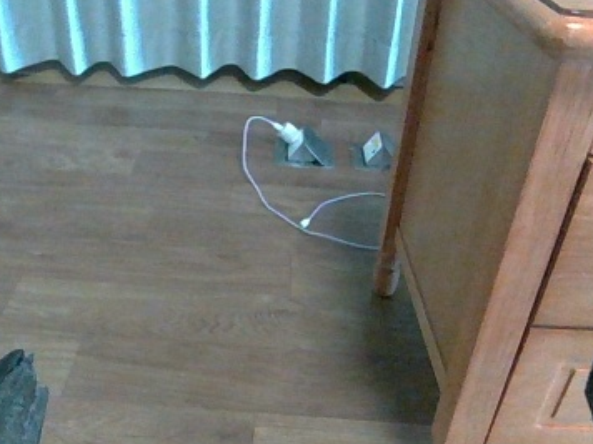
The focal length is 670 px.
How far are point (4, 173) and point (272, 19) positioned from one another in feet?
2.46

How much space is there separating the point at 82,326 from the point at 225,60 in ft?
3.23

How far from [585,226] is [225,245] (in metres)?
0.69

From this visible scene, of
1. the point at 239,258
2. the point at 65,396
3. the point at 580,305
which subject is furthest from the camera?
the point at 239,258

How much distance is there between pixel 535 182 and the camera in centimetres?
47.5

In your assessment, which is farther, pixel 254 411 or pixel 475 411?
pixel 254 411

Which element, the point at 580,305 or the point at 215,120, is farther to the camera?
the point at 215,120

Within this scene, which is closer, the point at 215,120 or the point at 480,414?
the point at 480,414

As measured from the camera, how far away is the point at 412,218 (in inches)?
33.52

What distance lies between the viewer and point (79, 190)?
1222mm

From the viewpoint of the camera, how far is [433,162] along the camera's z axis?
0.75 metres

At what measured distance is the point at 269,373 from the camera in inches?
33.89

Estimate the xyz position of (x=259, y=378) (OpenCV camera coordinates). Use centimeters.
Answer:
(-4.9, 20.3, 85.3)

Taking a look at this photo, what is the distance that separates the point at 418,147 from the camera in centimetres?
82.8

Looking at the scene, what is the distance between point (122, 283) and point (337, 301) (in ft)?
1.07

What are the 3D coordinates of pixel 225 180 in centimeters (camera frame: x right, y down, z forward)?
(-14.0, -8.1, 130.1)

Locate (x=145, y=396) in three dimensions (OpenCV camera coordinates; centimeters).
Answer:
(-18.8, 21.8, 80.9)

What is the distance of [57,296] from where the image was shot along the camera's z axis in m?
0.96

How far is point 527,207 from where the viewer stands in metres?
0.48

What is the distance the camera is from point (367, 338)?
934 mm

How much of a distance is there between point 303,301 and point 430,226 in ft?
0.97

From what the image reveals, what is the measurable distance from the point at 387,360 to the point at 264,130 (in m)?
0.76

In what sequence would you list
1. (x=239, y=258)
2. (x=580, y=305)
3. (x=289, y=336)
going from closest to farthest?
1. (x=580, y=305)
2. (x=289, y=336)
3. (x=239, y=258)
